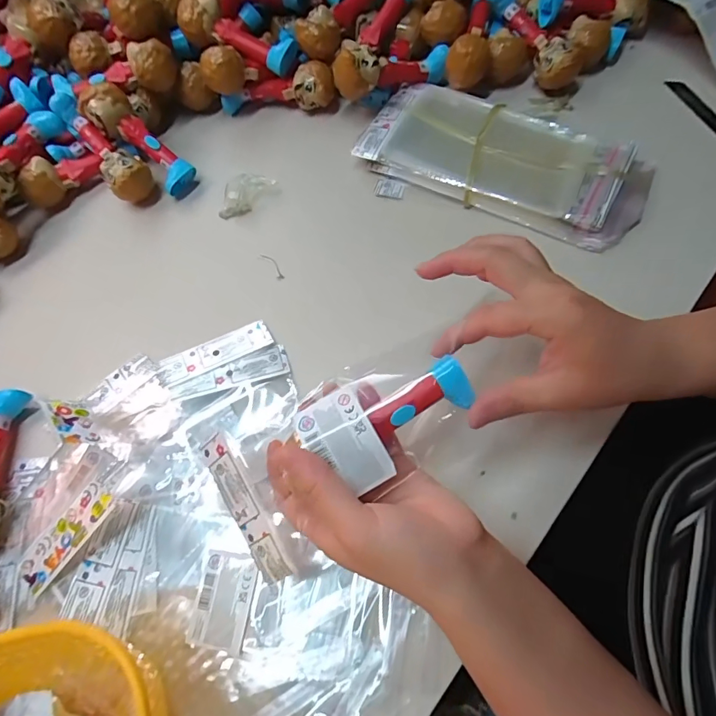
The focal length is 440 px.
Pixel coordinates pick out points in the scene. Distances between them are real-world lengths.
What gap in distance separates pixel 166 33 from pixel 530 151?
39.8cm

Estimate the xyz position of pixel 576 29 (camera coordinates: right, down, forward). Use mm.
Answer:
(235, -353, 469)

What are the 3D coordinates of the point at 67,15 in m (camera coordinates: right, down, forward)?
(-0.296, -0.349, 0.444)

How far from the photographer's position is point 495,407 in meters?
0.260

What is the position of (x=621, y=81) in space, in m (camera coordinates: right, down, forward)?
(0.289, -0.303, 0.478)

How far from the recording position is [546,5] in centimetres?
47.1

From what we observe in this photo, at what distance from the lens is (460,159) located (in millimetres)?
437

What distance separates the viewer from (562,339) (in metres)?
0.250

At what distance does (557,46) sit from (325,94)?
240mm

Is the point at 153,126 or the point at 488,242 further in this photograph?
the point at 153,126

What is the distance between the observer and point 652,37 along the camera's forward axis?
0.504 m

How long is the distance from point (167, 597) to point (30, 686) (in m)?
0.086

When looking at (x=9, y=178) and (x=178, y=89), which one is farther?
(x=178, y=89)

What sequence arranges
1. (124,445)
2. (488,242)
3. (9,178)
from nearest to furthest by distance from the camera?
(488,242), (124,445), (9,178)

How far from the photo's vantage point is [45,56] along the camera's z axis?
488 millimetres

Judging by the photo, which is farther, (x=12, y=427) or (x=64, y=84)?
(x=64, y=84)

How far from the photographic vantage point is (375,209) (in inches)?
17.52

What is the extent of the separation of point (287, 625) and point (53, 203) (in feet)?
1.527

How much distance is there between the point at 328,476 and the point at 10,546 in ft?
0.914

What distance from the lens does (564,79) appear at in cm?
45.4

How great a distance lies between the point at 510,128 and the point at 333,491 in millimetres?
400

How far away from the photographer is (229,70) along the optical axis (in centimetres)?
44.7

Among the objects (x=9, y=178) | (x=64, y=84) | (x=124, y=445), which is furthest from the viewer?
(x=64, y=84)
